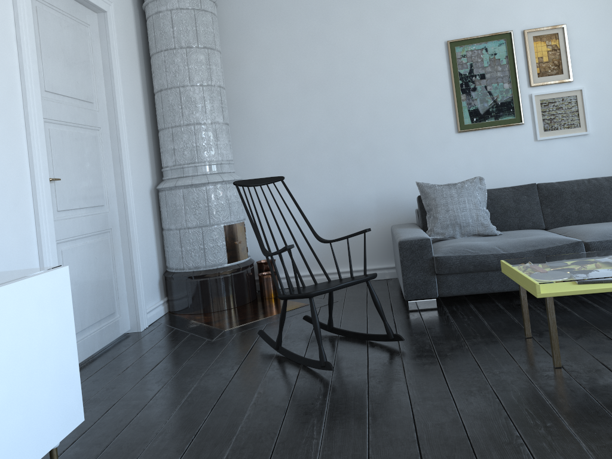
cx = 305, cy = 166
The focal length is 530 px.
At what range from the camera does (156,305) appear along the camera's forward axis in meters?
4.13

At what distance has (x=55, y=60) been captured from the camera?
326 centimetres

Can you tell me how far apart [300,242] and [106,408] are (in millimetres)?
2503

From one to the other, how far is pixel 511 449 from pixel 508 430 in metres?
0.13

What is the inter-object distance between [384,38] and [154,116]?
2.15m

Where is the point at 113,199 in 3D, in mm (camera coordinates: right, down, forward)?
(-1388, 239, 3790)

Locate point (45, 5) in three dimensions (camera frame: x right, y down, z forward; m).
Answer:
(-1.60, -0.99, 3.24)

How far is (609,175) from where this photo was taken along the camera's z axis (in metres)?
4.48

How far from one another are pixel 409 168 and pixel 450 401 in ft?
8.91

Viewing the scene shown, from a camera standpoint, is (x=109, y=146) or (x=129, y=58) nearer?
(x=109, y=146)

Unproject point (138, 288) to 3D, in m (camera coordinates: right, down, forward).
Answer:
(-1.22, 0.89, 3.84)

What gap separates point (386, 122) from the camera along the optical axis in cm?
469

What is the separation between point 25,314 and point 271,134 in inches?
125

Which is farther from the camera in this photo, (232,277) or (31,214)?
(232,277)

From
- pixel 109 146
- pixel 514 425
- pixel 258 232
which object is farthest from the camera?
pixel 109 146

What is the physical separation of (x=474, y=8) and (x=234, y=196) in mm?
2651

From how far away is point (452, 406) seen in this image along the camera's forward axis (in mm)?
2088

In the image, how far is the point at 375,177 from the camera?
4.70 m

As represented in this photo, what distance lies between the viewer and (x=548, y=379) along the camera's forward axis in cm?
224

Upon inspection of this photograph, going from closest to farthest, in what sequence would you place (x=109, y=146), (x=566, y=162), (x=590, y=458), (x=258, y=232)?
(x=590, y=458), (x=258, y=232), (x=109, y=146), (x=566, y=162)

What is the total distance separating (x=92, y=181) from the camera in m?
3.53

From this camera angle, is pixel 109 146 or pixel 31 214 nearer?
pixel 31 214

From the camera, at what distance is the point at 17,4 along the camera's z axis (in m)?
2.82
